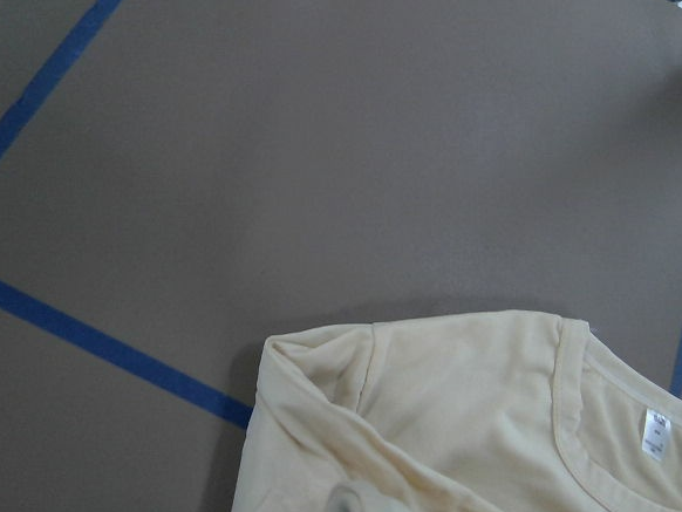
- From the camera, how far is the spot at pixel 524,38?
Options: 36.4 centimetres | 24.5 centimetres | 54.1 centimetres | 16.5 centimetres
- 36.4 centimetres
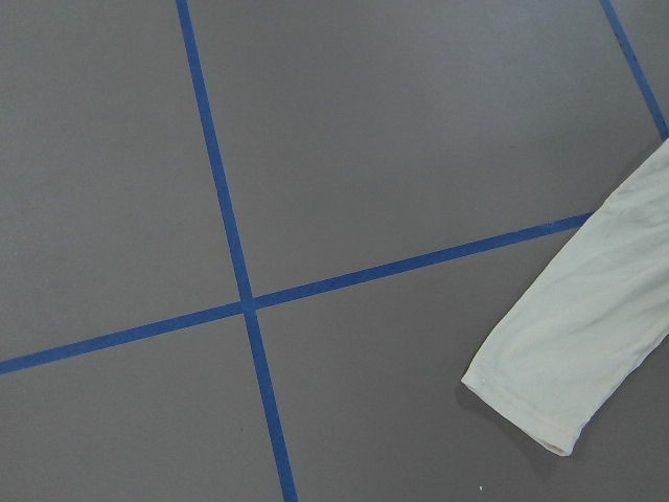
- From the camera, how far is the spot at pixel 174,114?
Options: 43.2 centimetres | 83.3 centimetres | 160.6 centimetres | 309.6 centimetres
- 43.2 centimetres
